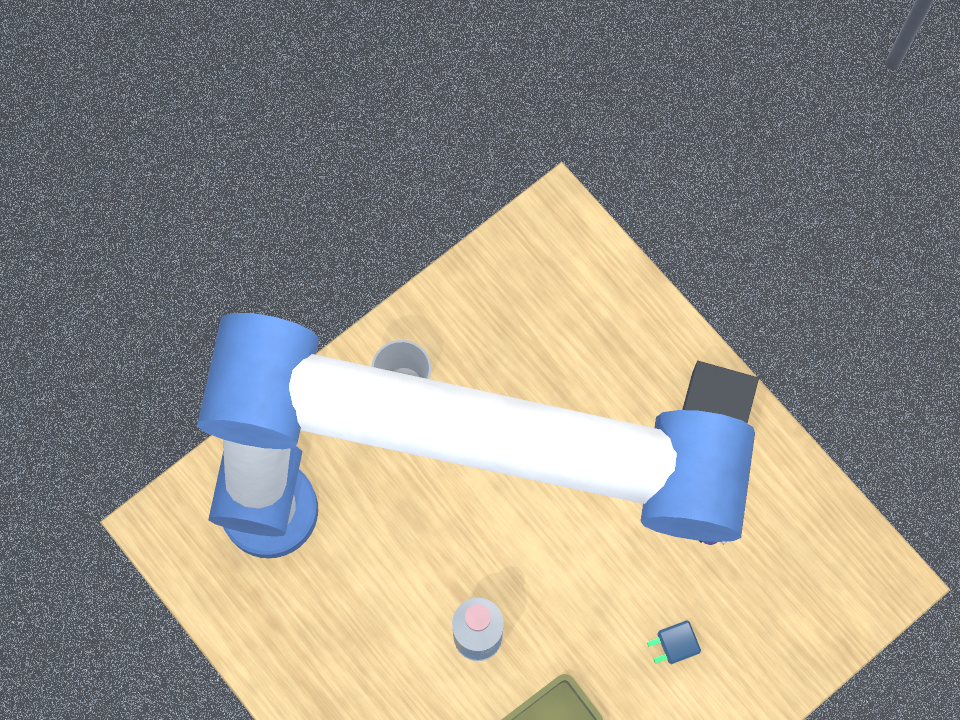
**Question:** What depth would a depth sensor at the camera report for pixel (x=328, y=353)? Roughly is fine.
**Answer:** 8 feet.

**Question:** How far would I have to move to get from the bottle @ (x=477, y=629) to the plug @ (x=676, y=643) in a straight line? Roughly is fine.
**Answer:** 1 foot.

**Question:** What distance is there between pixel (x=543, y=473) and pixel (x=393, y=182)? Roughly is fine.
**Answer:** 6 feet.

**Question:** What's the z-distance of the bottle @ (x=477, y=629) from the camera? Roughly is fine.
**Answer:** 7 feet.

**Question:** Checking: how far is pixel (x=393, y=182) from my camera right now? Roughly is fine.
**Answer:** 11 feet.

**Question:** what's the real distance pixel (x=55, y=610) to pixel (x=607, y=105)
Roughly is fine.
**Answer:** 4 feet.

